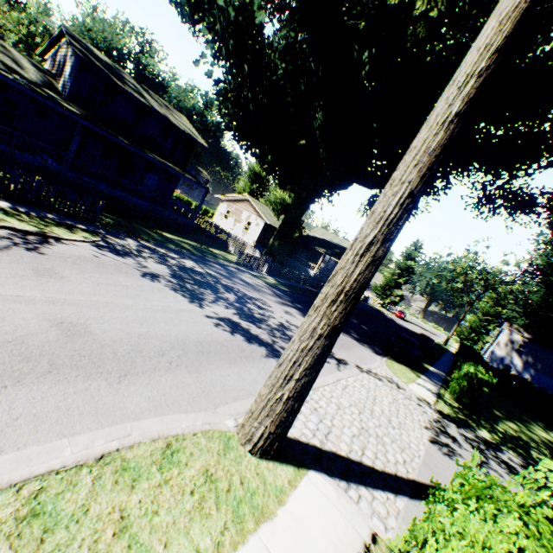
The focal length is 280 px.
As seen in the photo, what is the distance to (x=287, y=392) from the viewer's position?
488 centimetres

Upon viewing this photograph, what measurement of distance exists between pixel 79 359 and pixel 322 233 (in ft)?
218

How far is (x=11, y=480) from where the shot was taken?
3059mm

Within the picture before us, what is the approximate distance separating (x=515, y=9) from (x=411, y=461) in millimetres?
9869

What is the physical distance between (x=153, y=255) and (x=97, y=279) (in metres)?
5.32

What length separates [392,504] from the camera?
575 cm

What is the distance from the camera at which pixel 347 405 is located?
8789 mm

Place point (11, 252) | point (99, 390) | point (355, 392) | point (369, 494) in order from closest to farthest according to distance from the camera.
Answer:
point (99, 390) → point (369, 494) → point (11, 252) → point (355, 392)

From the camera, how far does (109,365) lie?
18.0 feet

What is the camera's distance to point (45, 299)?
254 inches

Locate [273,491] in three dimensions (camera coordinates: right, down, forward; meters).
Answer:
(-0.05, 3.53, 4.55)

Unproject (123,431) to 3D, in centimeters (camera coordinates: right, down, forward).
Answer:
(-242, 246, 438)

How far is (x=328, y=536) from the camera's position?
4.29m

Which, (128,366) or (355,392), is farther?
(355,392)

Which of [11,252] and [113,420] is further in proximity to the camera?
[11,252]

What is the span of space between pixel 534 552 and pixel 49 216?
1582cm

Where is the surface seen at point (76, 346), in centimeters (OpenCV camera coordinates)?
(-403, 140, 557)

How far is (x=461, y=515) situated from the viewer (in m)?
3.33

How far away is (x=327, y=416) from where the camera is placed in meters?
7.62

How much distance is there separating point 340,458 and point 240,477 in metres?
2.78

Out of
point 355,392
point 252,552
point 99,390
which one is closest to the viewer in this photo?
point 252,552

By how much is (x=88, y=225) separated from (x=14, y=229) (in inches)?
165

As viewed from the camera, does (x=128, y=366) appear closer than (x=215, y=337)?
Yes
